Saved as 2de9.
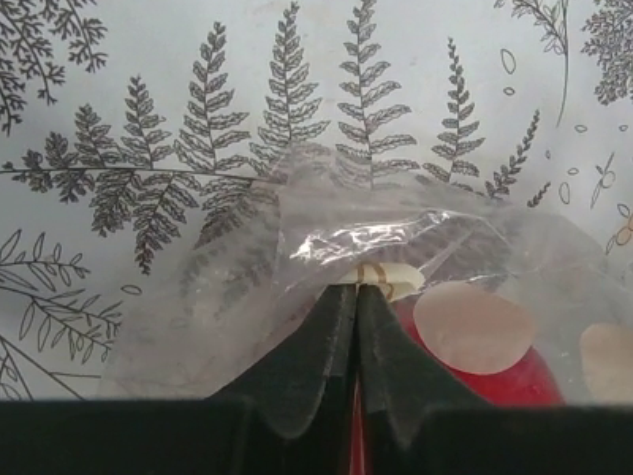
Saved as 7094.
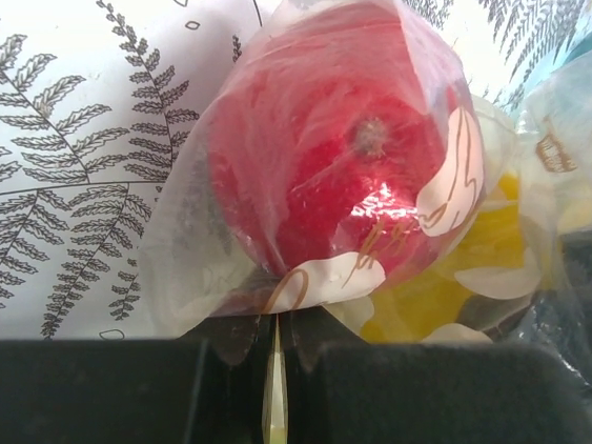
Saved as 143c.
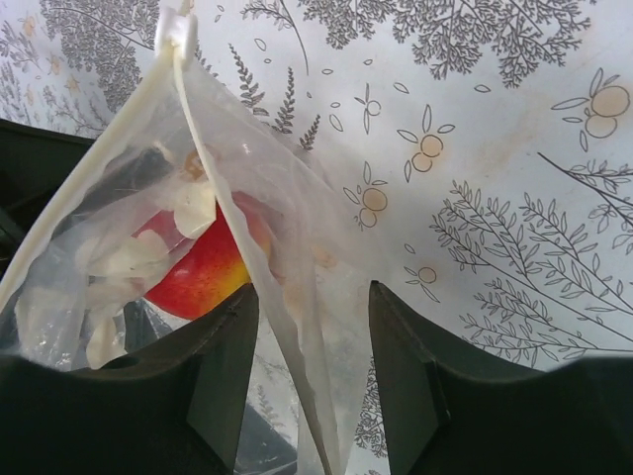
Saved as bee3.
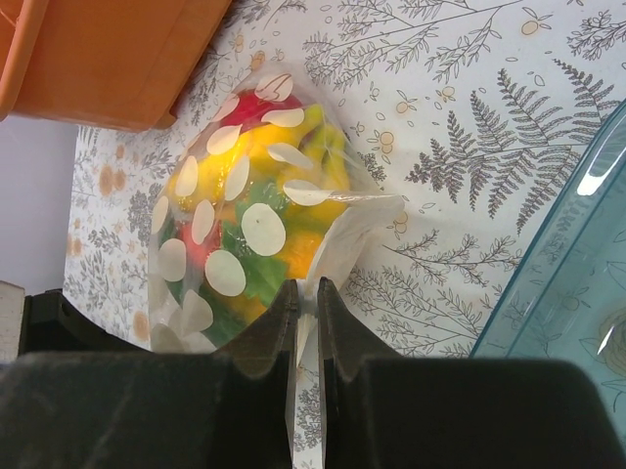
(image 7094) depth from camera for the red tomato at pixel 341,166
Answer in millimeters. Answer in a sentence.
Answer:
The red tomato at pixel 341,166 appears at a camera distance of 88mm.
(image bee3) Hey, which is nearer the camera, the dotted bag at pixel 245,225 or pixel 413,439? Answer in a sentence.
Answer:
Of the two, the dotted bag at pixel 245,225 and pixel 413,439, the one nearest the camera is pixel 413,439.
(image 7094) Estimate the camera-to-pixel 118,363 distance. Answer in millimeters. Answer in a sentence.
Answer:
Pixel 118,363 has a depth from the camera of 32mm.
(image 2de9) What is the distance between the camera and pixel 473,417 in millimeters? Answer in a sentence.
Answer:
From where the picture was taken, pixel 473,417 is about 33mm away.
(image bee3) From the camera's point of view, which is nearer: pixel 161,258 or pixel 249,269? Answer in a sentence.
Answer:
In the comparison between pixel 161,258 and pixel 249,269, the closer to the camera is pixel 249,269.
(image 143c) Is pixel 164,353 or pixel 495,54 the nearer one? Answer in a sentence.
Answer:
Of pixel 164,353 and pixel 495,54, the one in front from the camera's view is pixel 164,353.
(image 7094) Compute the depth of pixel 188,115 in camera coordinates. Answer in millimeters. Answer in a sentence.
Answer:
The range from the camera to pixel 188,115 is 126mm.
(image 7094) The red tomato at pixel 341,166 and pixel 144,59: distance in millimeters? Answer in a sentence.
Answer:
The red tomato at pixel 341,166 and pixel 144,59 are 65mm apart.
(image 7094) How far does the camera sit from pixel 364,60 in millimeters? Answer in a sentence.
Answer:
Pixel 364,60 appears at a camera distance of 94mm.
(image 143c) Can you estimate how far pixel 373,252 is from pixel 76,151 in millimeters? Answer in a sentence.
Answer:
Going straight from pixel 76,151 to pixel 373,252 covers 157mm.
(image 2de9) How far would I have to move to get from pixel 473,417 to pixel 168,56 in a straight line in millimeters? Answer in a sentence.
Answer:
From pixel 473,417 to pixel 168,56 it is 118mm.
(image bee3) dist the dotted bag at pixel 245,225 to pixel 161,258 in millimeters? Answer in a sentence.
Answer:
Going straight from the dotted bag at pixel 245,225 to pixel 161,258 covers 76mm.
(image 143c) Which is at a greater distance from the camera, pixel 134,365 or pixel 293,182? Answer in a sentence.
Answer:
Of pixel 134,365 and pixel 293,182, the more remote from the camera is pixel 293,182.
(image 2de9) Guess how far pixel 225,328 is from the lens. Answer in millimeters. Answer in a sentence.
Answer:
From where the picture was taken, pixel 225,328 is about 170mm away.
